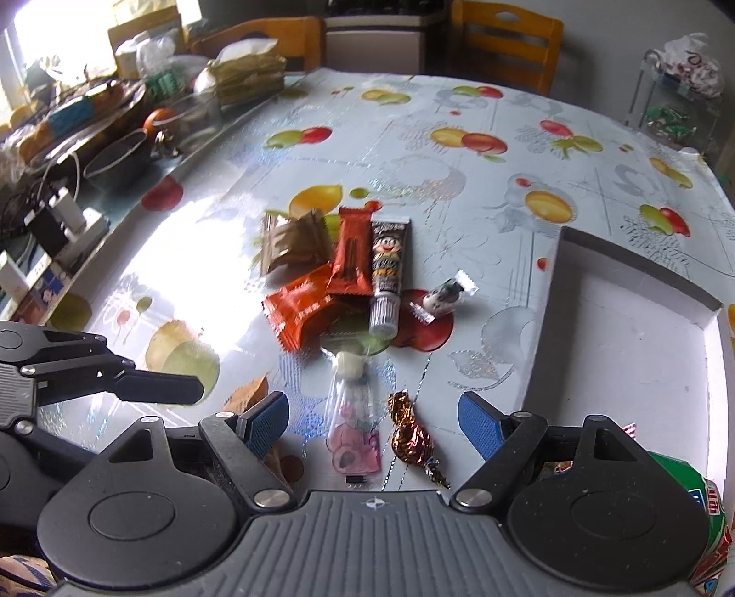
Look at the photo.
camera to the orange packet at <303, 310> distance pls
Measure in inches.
Approximately 9.3 in.
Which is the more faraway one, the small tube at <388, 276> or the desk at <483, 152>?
The desk is more distant.
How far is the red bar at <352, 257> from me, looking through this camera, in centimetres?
Roughly 26.5 cm.
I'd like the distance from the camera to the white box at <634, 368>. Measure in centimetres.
Looks like 20.9 cm.
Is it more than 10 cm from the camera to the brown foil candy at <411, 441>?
yep
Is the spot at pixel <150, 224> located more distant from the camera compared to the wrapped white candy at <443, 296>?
yep
